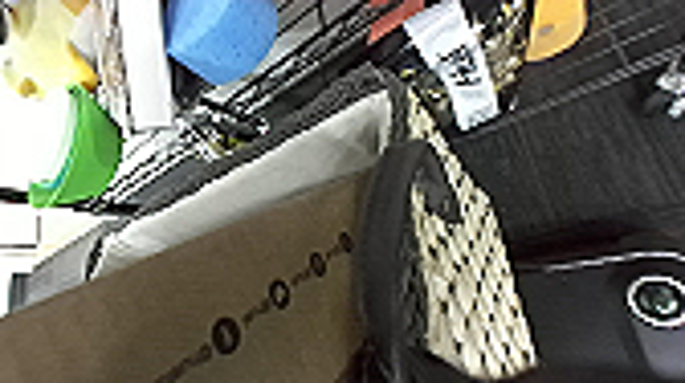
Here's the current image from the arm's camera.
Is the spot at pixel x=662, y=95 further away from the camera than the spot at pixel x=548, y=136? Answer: Nope
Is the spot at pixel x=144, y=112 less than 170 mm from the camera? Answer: Nope
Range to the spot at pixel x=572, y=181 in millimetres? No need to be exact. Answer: 651 mm
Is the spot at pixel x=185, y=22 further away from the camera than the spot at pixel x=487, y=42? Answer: Nope
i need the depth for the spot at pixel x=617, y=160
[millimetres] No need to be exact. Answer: 615 mm
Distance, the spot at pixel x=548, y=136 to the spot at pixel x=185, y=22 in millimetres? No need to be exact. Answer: 656 mm
